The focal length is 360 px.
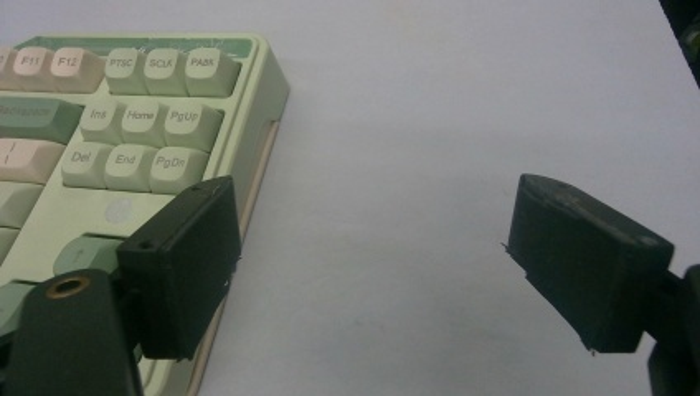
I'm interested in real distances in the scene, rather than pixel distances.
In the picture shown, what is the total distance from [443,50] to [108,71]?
161 mm

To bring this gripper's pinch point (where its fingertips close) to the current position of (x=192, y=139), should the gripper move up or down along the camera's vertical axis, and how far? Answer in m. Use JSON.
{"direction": "up", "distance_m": 0.029}

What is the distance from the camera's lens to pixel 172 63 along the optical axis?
147 millimetres

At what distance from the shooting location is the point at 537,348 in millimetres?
119

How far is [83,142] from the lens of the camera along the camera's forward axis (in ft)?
0.46

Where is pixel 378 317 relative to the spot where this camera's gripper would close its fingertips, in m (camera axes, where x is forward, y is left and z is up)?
(0.017, -0.002, -0.037)

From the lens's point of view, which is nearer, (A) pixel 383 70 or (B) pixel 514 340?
(B) pixel 514 340

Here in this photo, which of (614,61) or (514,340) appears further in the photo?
(614,61)

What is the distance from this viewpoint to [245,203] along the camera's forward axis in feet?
0.49

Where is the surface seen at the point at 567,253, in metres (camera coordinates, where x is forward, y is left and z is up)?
(0.077, -0.047, -0.012)

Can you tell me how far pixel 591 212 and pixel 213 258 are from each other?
0.08 meters

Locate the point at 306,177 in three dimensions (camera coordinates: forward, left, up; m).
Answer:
(0.162, 0.019, 0.009)

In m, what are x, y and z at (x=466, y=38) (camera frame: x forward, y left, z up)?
(0.195, -0.064, 0.087)

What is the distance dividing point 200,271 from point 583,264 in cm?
7.9

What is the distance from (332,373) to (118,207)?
0.322 ft

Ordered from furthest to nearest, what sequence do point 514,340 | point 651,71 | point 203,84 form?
1. point 651,71
2. point 203,84
3. point 514,340

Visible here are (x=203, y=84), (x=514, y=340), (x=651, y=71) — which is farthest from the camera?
(x=651, y=71)

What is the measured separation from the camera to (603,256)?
0.07 metres

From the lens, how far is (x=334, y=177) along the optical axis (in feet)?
0.53

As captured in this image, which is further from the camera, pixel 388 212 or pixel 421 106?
pixel 421 106

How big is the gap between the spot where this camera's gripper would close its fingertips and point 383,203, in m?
0.04

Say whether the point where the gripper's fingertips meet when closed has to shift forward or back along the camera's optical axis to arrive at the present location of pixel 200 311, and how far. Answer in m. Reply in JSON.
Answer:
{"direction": "back", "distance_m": 0.038}

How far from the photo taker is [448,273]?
0.14m

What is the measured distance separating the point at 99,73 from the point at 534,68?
0.21 metres

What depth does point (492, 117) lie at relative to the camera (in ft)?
0.55

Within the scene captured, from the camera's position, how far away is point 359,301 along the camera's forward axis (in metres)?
0.13

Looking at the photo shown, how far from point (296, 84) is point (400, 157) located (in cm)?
7.3
